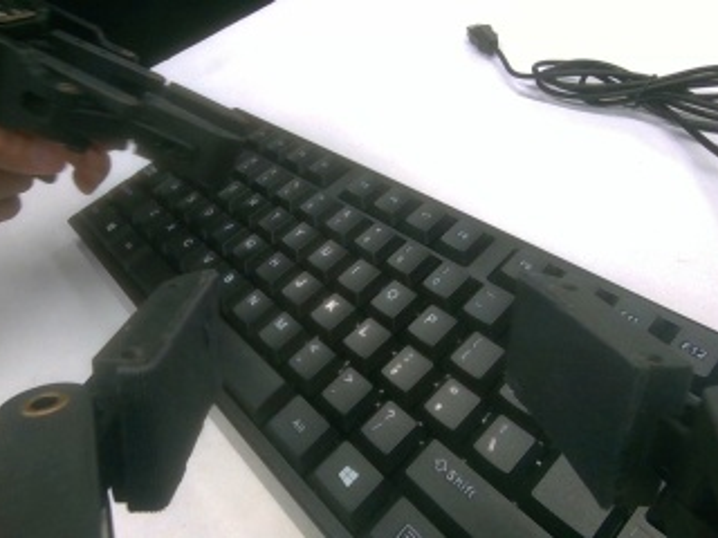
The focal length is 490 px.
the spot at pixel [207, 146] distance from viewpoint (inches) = 7.7
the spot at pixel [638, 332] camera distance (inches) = 3.0
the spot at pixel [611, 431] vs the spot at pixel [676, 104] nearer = spot at pixel [611, 431]
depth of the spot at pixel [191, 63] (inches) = 16.8
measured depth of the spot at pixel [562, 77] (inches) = 11.6
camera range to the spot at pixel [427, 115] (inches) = 12.1
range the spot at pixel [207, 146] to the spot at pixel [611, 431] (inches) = 6.9
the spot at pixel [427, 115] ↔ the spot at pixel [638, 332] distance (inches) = 10.0
